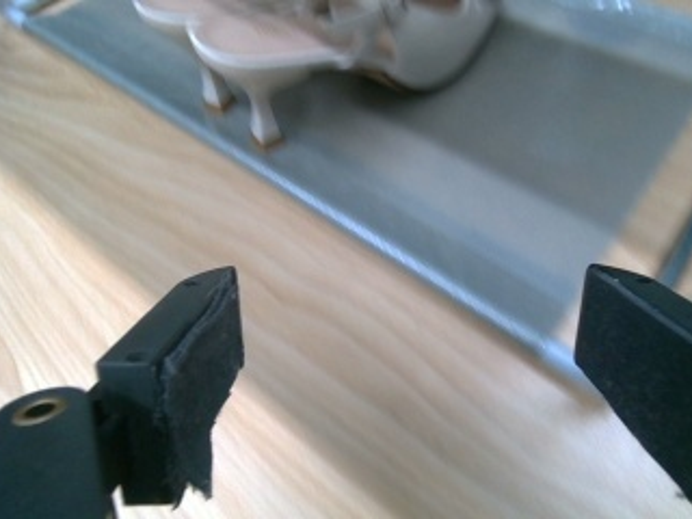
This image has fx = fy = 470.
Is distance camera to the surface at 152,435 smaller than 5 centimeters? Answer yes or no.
No

